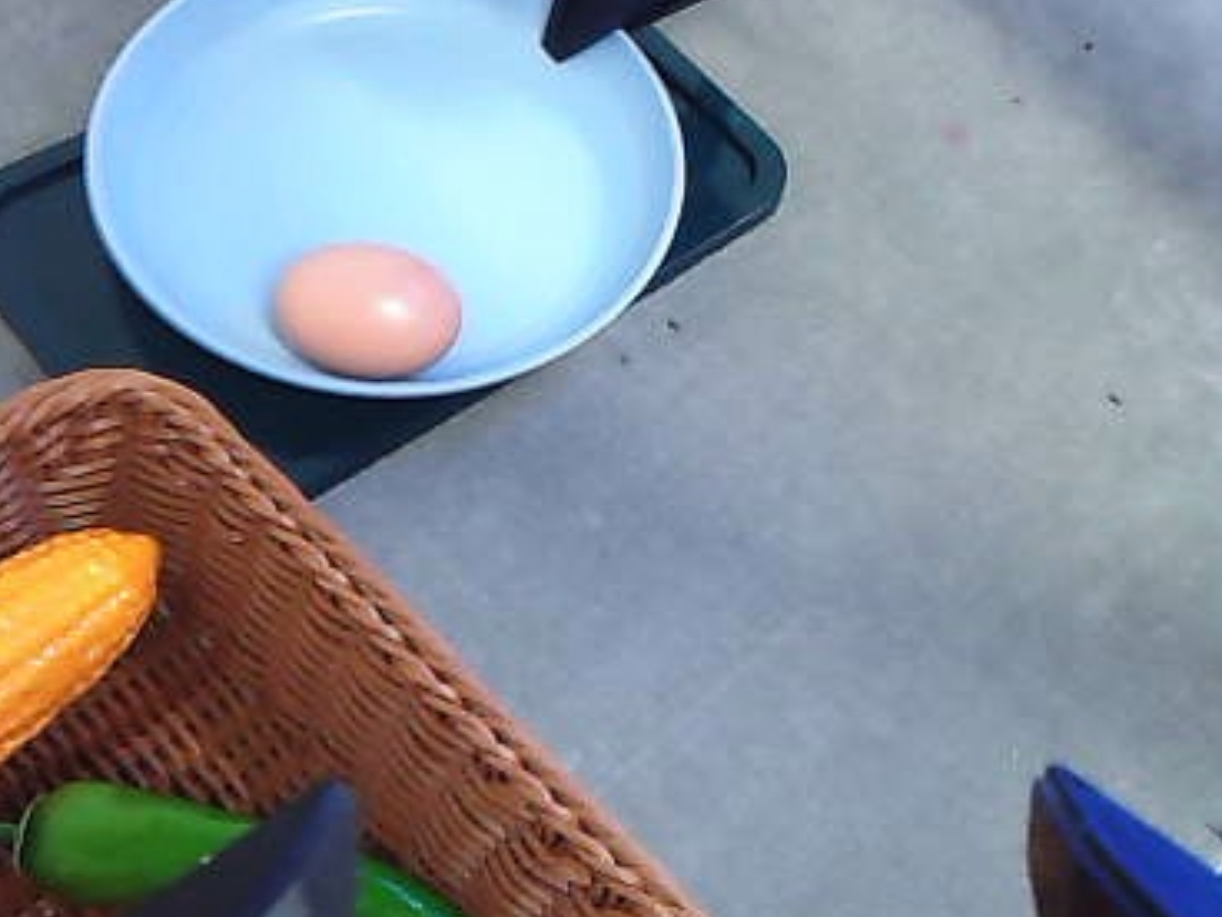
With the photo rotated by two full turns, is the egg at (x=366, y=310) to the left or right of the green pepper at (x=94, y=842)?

right

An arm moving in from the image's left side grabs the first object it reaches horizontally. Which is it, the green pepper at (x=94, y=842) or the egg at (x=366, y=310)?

the green pepper

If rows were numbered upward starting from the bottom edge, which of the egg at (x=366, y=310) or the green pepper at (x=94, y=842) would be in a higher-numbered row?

the egg

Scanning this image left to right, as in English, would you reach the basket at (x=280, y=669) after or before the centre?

before

